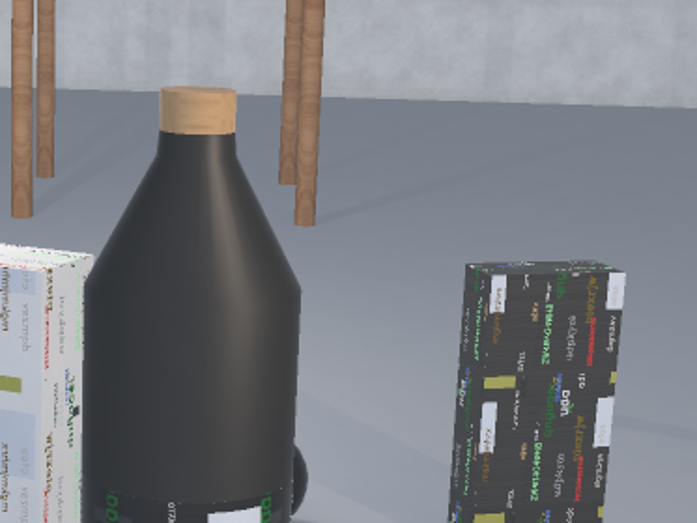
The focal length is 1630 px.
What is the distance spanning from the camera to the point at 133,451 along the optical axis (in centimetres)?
62.9

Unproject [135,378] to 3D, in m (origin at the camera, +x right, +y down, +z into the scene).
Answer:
(-0.082, 0.045, 0.624)

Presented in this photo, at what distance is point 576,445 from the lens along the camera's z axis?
3.368ft

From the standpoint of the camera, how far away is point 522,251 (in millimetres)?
2090

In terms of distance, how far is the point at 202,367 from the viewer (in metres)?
0.620

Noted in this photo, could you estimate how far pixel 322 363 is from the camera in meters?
1.479

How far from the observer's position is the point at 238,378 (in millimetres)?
626

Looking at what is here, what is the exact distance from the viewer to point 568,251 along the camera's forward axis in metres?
2.105

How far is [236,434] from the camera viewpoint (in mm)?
630

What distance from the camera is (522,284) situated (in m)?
0.992
